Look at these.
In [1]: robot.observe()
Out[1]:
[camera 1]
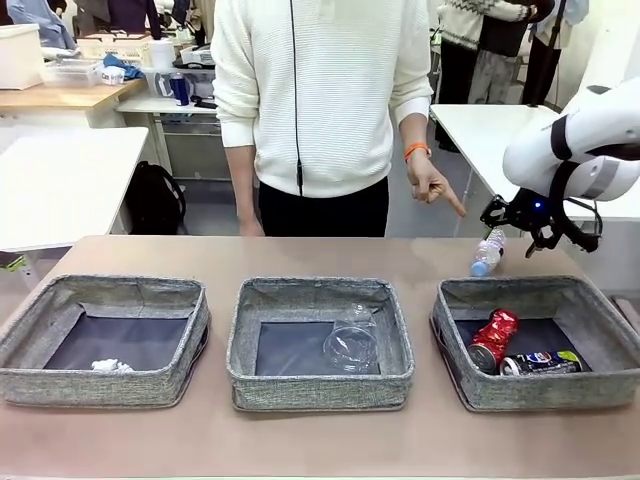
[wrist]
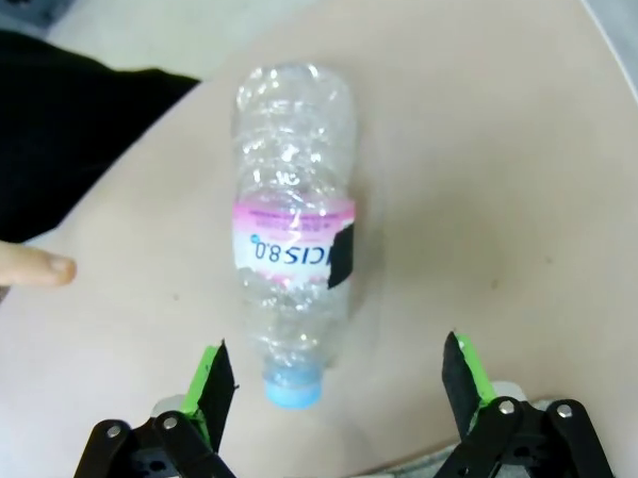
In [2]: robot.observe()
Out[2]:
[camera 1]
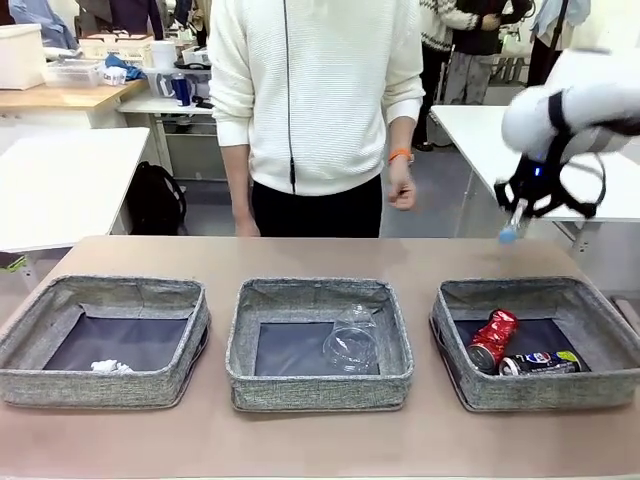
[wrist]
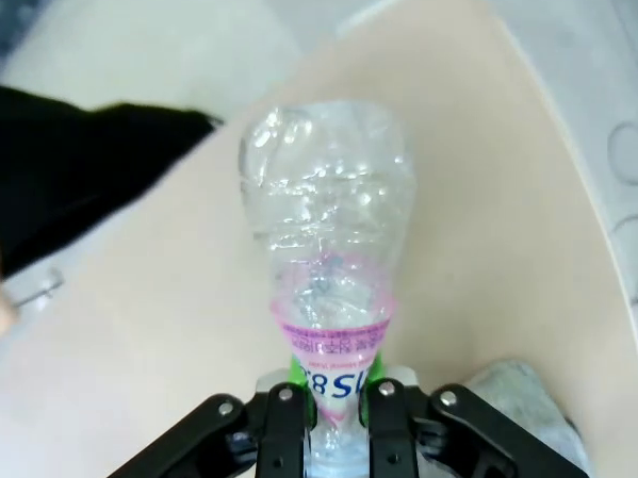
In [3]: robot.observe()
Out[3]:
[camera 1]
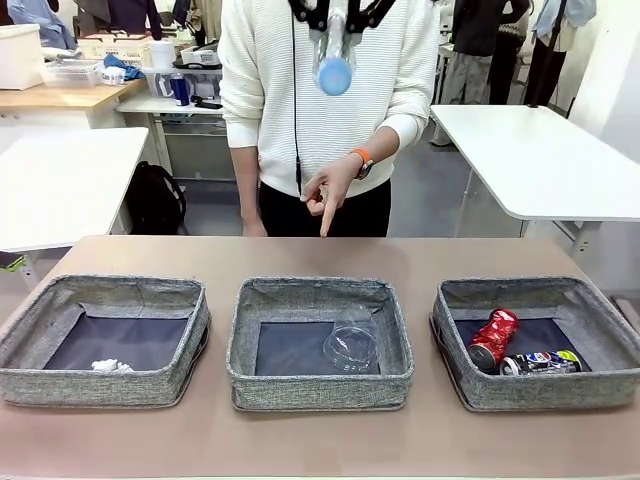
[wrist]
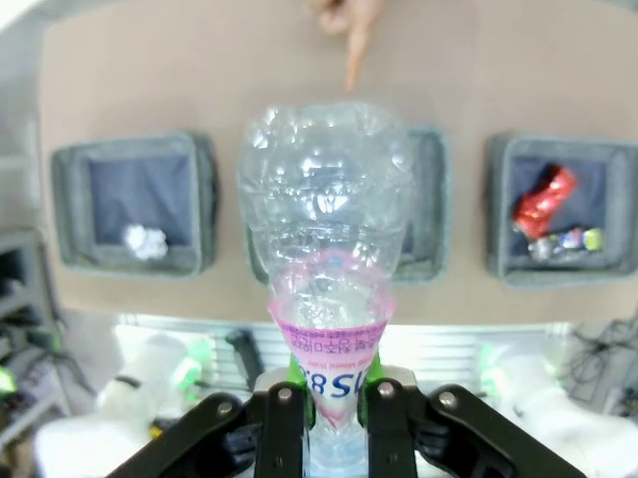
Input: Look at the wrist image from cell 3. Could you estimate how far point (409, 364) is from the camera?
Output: Looks like 806 millimeters.
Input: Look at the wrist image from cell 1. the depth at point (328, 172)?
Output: 162 millimeters, roughly.
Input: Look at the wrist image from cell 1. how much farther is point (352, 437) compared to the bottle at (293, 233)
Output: Around 70 millimeters, I think.
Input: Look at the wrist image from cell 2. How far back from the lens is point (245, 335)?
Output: Looks like 302 millimeters.
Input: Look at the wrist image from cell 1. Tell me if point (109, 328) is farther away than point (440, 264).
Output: yes
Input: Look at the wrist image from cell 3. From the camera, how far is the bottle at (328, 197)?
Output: It's 107 millimeters away.
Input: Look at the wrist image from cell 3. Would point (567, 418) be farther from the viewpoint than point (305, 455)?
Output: yes
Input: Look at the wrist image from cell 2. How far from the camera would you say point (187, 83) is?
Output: About 1112 millimeters.
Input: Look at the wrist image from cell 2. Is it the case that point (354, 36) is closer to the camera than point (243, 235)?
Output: yes
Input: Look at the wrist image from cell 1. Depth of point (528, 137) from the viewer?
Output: It's 172 millimeters away.
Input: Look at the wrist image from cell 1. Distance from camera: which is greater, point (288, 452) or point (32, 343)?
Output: Point (32, 343) is the farther one.
